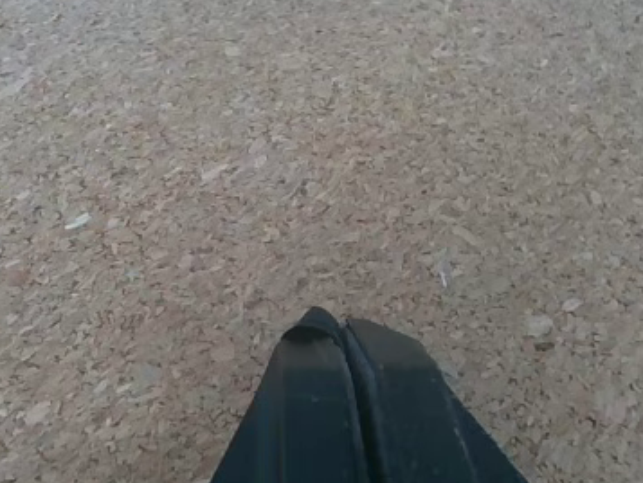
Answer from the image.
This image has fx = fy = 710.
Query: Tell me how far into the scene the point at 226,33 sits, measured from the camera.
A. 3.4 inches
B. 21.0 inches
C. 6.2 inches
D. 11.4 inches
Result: C
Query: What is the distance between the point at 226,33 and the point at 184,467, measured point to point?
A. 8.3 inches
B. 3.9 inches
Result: B
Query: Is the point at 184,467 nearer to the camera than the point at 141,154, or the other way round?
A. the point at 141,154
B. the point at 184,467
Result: B
